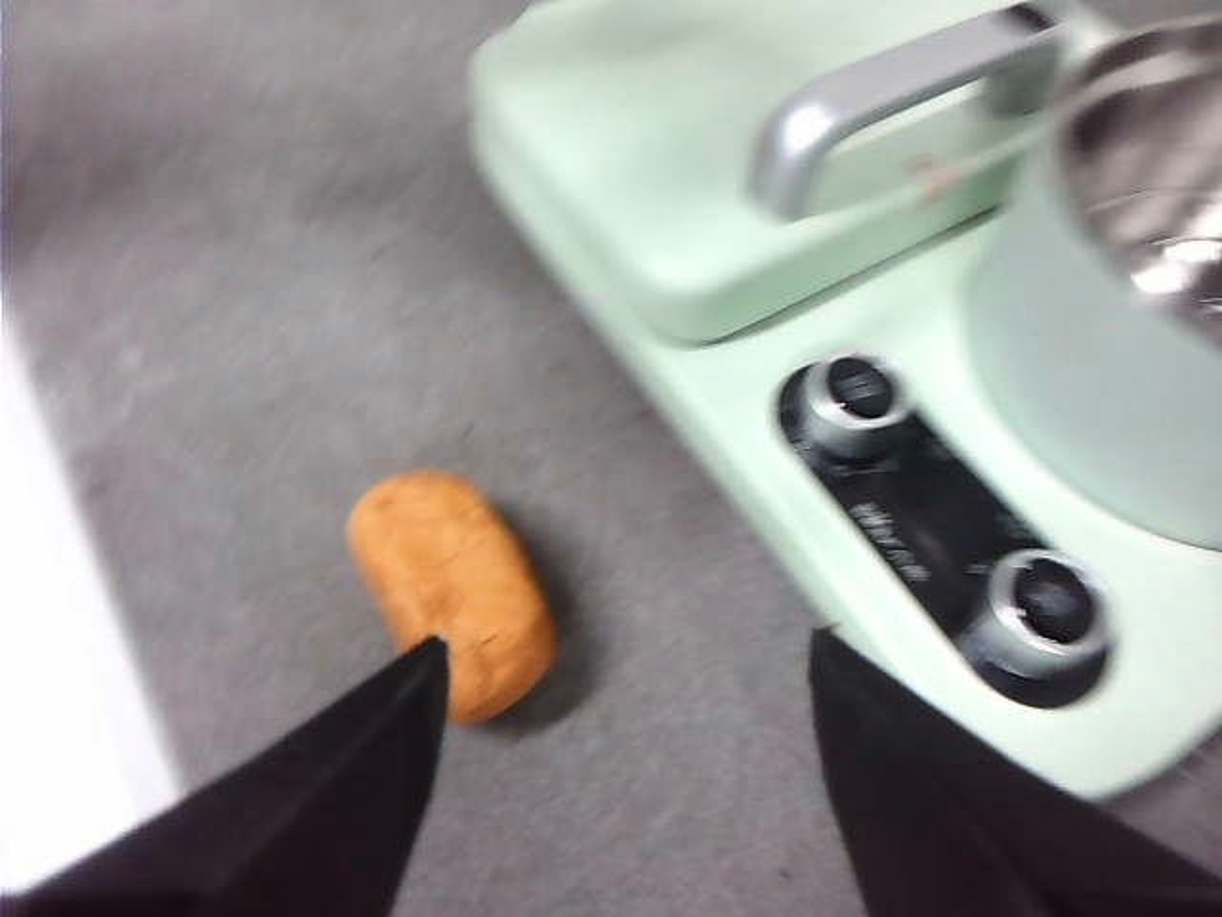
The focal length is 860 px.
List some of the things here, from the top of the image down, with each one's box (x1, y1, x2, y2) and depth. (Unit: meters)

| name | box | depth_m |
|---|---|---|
| mint green electric cooker | [472, 0, 1222, 797] | 0.304 |
| metal pot | [968, 17, 1222, 550] | 0.249 |
| orange sausage-shaped object | [348, 470, 556, 722] | 0.279 |

